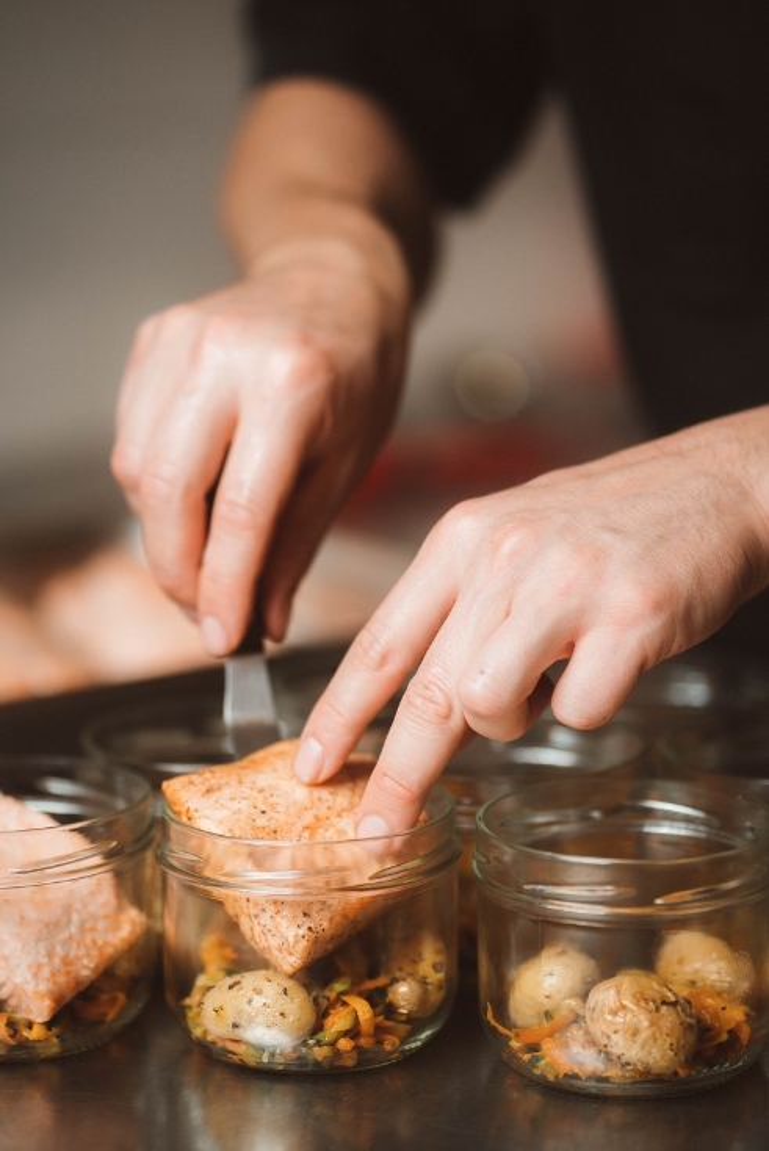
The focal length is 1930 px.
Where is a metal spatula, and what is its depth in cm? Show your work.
Location: (249, 696)
Opposite edges: (249, 754), (256, 614)
Span in pixels = √((256 - 249)² + (754 - 614)²) = 140 px
Actual span ≈ 4.9 cm
Distance from the camera = focal length × actual span / span in pixels = 1930 × 4.9 / 140 = 67.5 cm
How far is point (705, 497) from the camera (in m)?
0.585
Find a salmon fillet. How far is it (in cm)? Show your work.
Location: (282, 821)
Opposite edges: (238, 761), (332, 949)
Span in pixels = √((332 - 238)² + (949 - 761)²) = 210 px
Actual span ≈ 6.5 cm
Distance from the camera = focal length × actual span / span in pixels = 1930 × 6.5 / 210 = 59.7 cm
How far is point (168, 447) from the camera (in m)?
0.671
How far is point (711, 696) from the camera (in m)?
0.824
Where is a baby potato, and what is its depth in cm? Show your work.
Location: (641, 1023)
Opposite edges: (592, 988), (689, 1056)
Span in pixels = √((689 - 592)² + (1056 - 988)²) = 118 px
Actual span ≈ 3.4 cm
Distance from the camera = focal length × actual span / span in pixels = 1930 × 3.4 / 118 = 55.6 cm
